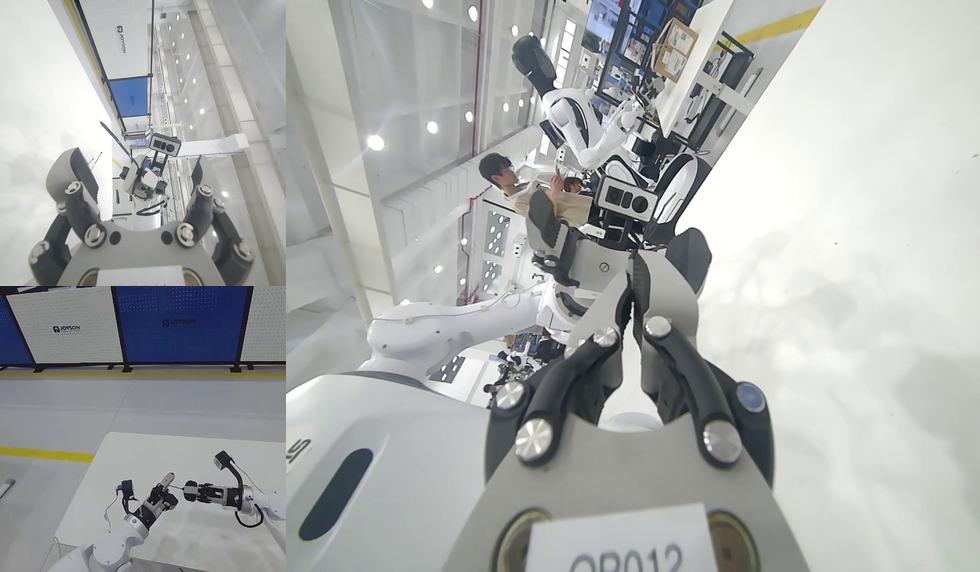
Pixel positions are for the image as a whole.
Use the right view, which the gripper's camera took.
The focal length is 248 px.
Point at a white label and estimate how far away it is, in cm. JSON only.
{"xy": [618, 535], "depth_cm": 4.3}
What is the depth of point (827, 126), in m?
0.286
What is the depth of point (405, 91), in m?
3.253
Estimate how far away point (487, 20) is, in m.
3.785
